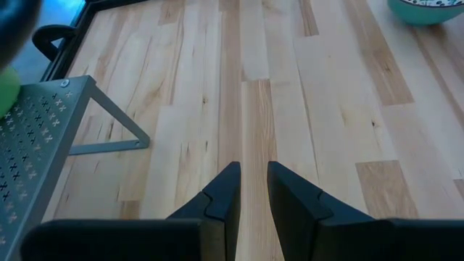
how far till the fingertips are even with the bright green bowl at column 11, row 91
In centimetres, please. Roughly is fine.
I'd say 13 centimetres.

On the wrist camera, does the arm need to shift up or down to be pointed dead at the bright green bowl at column 11, row 91?
Needs to go up.

Which side would I find the bright green bowl at column 11, row 91 on relative to my fingers, left or right?
The bright green bowl at column 11, row 91? left.

